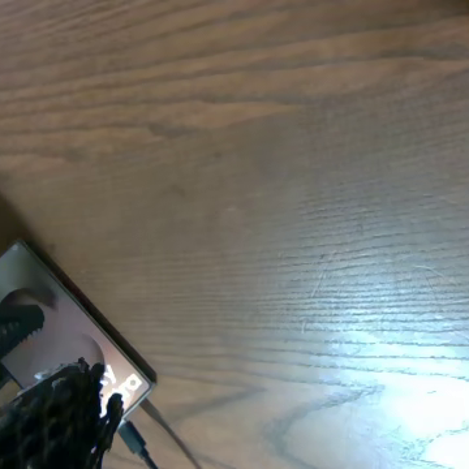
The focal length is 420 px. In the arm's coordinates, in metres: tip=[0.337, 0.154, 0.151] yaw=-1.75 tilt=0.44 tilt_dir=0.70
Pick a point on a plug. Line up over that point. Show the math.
Plug: pixel (132, 433)
Spot straight below the gripper: (390, 253)
Error right in the picture: about -0.196 m
Error up in the picture: about -0.163 m
Picture right, in the arm's axes = (cos(yaw), sin(yaw)) = (cos(-1.75), sin(-1.75)) = (-0.178, -0.984)
Picture up, in the arm's axes = (-sin(yaw), cos(yaw)) = (0.984, -0.178)
Move = error right * picture right + error up * picture up = -0.196 * (-0.178, -0.984) + (-0.163) * (0.984, -0.178) = (-0.126, 0.222) m
New position = tip + move = (0.337, 0.154) + (-0.126, 0.222) = (0.211, 0.376) m
Distance to move = sqrt((-0.126)^2 + 0.222^2) = 0.255 m
Lined up to begin with (within 0.02 m)? 0.255 >= 0.02, so no
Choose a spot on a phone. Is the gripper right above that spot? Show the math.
Phone: pixel (18, 279)
Spot straight below the gripper: (390, 253)
Error right in the picture: about -0.288 m
Error up in the picture: about -0.041 m
Picture right, in the arm's axes = (cos(yaw), sin(yaw)) = (cos(-1.75), sin(-1.75)) = (-0.178, -0.984)
Picture up, in the arm's axes = (-sin(yaw), cos(yaw)) = (0.984, -0.178)
Move = error right * picture right + error up * picture up = -0.288 * (-0.178, -0.984) + (-0.041) * (0.984, -0.178) = (0.011, 0.291) m
New position = tip + move = (0.337, 0.154) + (0.011, 0.291) = (0.348, 0.445) m
Distance to move = sqrt(0.011^2 + 0.291^2) = 0.291 m
Lined up (within 0.02 m)? 0.291 >= 0.02, so no
